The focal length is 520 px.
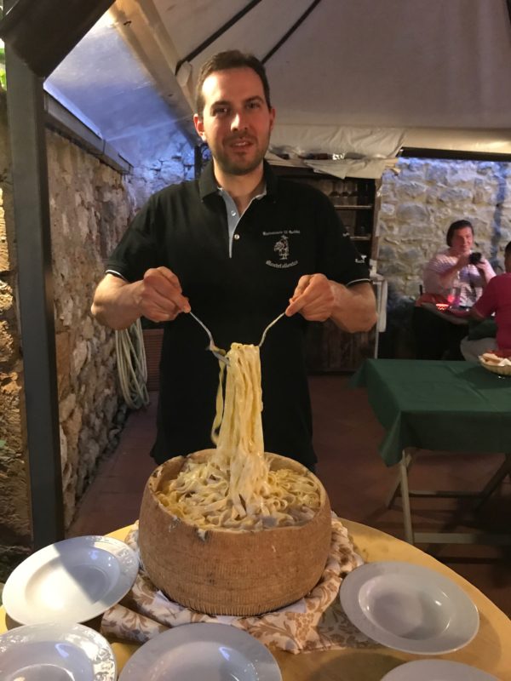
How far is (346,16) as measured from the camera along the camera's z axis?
289cm

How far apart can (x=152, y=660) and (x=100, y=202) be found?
311 centimetres

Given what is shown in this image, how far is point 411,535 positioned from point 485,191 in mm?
4327

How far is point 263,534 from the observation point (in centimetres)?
80

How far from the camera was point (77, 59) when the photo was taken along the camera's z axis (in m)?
2.24

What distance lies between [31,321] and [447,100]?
3469 mm

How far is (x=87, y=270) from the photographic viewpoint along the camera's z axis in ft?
9.82

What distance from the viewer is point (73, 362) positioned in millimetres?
2680

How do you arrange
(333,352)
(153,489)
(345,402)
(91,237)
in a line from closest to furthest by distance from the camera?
1. (153,489)
2. (91,237)
3. (345,402)
4. (333,352)

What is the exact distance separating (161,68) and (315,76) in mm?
1162

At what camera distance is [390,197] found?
537 cm

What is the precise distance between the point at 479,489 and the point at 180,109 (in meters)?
3.14

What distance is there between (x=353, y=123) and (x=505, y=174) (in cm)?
226

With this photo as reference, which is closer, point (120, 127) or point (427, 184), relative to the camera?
point (120, 127)

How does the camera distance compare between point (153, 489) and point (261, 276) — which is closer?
point (153, 489)

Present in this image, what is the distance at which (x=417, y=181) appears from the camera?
17.6 feet

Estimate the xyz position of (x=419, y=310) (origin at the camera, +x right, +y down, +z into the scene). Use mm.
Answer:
(1523, -281, 4836)

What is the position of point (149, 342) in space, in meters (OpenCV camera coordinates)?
(-0.89, 0.02, 4.38)

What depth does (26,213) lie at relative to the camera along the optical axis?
1.23 metres

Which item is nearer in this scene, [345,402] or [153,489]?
[153,489]

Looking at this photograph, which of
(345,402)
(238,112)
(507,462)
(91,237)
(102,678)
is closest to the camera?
(102,678)

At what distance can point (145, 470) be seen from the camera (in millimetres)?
3080

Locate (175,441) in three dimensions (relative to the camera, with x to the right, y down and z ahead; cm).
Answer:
(-24, 30, 155)
